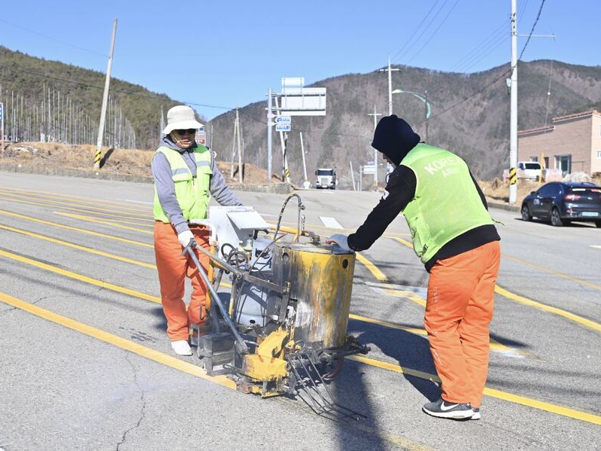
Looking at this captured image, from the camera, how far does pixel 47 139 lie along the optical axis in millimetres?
57139

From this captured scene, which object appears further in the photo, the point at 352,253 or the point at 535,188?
the point at 535,188

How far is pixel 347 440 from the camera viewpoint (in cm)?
383

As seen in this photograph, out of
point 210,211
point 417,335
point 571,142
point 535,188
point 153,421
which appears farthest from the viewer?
point 571,142

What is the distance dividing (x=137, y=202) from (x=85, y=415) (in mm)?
17722

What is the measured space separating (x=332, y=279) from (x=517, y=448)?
1.50m

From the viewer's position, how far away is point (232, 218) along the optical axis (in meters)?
5.18

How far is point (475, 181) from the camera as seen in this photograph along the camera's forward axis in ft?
14.6

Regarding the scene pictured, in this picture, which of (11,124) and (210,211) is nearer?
(210,211)

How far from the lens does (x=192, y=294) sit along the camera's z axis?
5.68 m

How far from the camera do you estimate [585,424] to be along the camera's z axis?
4.28 m

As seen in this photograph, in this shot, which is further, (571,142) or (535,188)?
(571,142)

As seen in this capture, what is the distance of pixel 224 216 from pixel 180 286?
2.25 ft

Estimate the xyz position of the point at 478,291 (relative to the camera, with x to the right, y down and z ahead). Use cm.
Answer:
(111, 41, 426)

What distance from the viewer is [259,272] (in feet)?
16.2

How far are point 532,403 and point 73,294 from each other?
500 centimetres

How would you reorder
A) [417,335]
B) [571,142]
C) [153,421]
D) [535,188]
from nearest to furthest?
[153,421]
[417,335]
[535,188]
[571,142]

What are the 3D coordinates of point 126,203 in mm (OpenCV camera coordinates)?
(-5298, -665, 20515)

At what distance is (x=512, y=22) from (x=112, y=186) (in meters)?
21.2

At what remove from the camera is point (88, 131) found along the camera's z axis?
251ft

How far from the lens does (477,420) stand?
428cm

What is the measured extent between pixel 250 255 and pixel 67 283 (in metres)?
3.72

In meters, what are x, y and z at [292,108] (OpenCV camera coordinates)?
(-0.79, -11.12, 64.50)
